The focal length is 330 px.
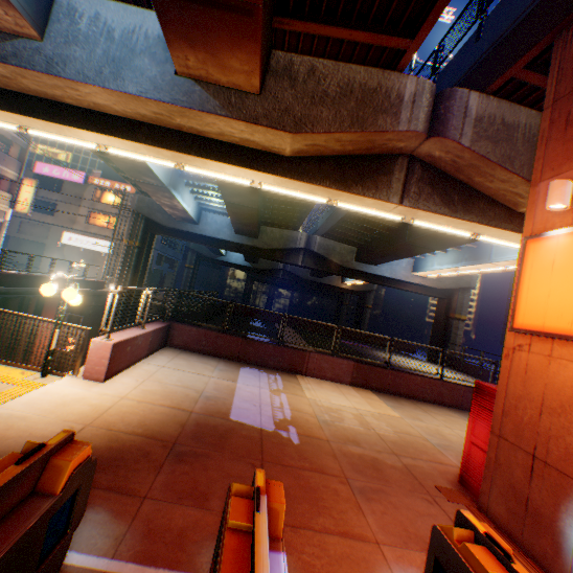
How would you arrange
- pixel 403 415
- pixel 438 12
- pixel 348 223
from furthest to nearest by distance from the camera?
pixel 348 223
pixel 403 415
pixel 438 12

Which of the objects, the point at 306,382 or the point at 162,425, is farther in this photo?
the point at 306,382

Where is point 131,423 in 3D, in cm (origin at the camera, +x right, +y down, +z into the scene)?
(-280, 245, 604)

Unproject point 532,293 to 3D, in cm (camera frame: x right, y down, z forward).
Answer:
(395, 9, 554)

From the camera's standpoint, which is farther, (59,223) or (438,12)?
(59,223)

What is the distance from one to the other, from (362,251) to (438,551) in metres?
26.8

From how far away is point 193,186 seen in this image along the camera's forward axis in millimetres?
22588

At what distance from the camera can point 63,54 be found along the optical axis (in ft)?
25.1

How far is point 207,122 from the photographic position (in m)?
8.45

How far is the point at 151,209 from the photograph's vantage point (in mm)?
29161

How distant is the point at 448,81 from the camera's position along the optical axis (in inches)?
424

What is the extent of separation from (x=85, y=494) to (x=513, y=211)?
1189 cm

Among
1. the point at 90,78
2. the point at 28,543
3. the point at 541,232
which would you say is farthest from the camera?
the point at 90,78

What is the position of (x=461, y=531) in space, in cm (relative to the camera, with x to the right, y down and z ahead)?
(150, 210, 305)

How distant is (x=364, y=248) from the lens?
28418mm

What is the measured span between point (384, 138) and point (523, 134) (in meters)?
3.55

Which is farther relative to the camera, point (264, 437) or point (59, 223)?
point (59, 223)

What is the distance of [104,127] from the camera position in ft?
29.9

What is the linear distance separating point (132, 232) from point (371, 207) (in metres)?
25.2

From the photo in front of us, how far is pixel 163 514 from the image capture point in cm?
402

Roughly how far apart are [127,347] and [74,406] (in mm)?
2528

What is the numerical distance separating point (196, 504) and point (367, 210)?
29.6 ft

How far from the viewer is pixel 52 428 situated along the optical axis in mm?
5271
